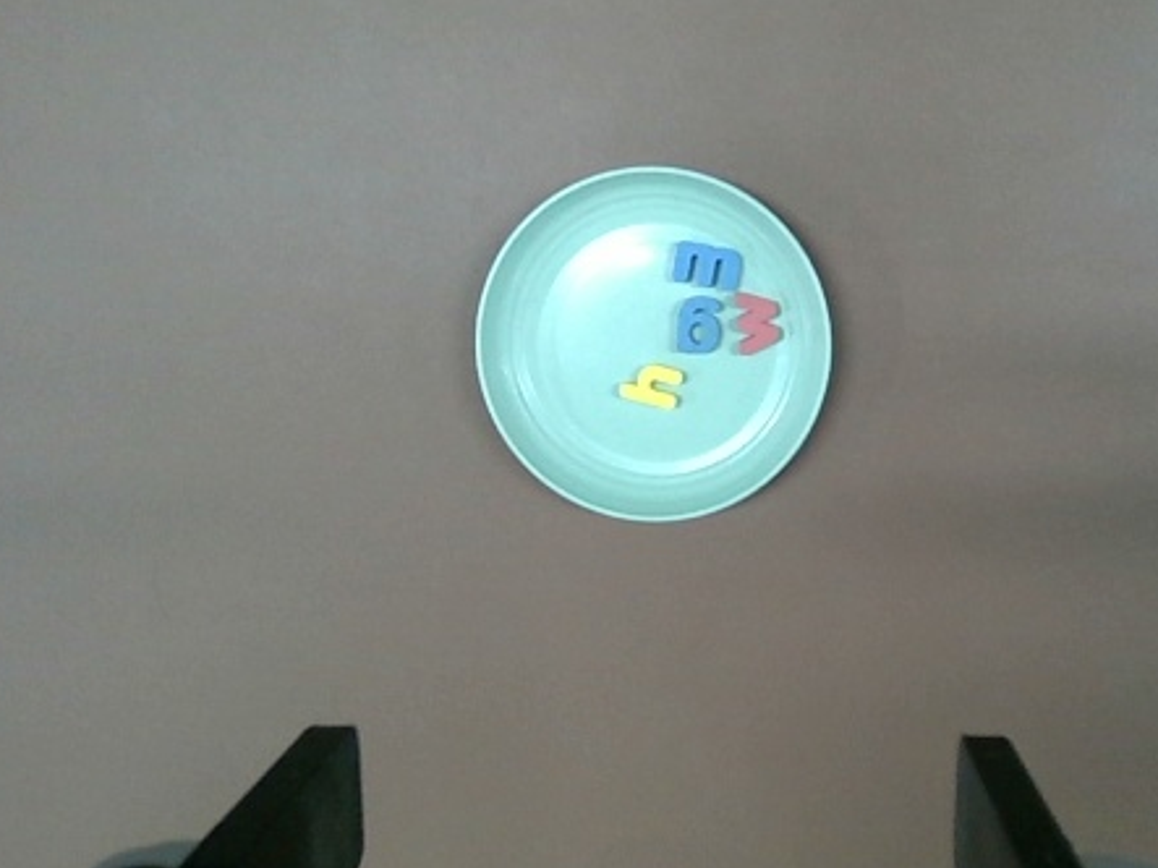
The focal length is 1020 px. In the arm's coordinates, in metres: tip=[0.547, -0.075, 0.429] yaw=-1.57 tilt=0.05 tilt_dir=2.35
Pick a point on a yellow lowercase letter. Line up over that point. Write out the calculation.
Yellow lowercase letter: at (657, 390)
Spot straight below the gripper: (735, 417)
Gap right in the picture ≈ -0.045 m
Gap up in the picture ≈ 0.016 m
Picture right, in the arm's axes = (cos(yaw), sin(yaw)) = (cos(-1.57), sin(-1.57)) = (0.001, -1.000)
Picture up, in the arm's axes = (-sin(yaw), cos(yaw)) = (1.000, 0.001)
Move = gap right × picture right + gap up × picture up = -0.045 × (0.001, -1.000) + 0.016 × (1.000, 0.001) = (0.016, 0.045) m
Target = tip + move = (0.547, -0.075) + (0.016, 0.045) = (0.563, -0.030) m
Distance to move = √(0.016² + 0.045²) = 0.048 m
Lined up to begin with (within 0.02 m)? 0.048 ≥ 0.02, so no
